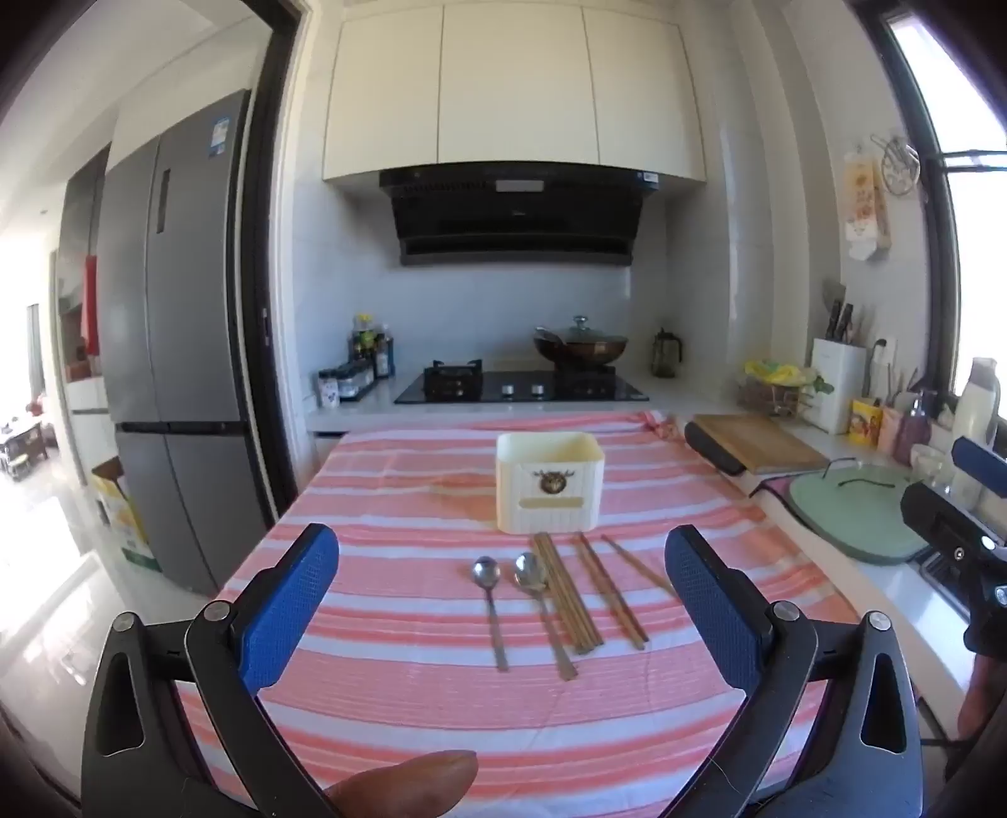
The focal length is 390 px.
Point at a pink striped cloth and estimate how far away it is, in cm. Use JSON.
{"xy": [389, 677], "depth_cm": 31.9}
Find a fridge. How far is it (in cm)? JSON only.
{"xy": [197, 484], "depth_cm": 100.7}
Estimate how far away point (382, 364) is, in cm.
142.1
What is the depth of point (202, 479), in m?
1.00
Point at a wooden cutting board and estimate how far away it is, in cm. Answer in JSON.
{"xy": [767, 450], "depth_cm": 65.7}
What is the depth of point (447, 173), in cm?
100.4
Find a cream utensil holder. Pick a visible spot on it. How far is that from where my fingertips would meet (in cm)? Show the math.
Where the fingertips would meet: pixel (499, 517), depth ≈ 13.1 cm
Cream utensil holder: pixel (551, 476), depth ≈ 54.8 cm
Forward = object depth - fingertip depth = 54.8 - 13.1 = 41.7 cm
Right of the fingertips ≈ 7.3 cm
Down from the fingertips ≈ 5.0 cm
Straight-line distance = √(forward² + right² + down²) = √(41.7² + 7.3² + 5.0²) = 42.6 cm
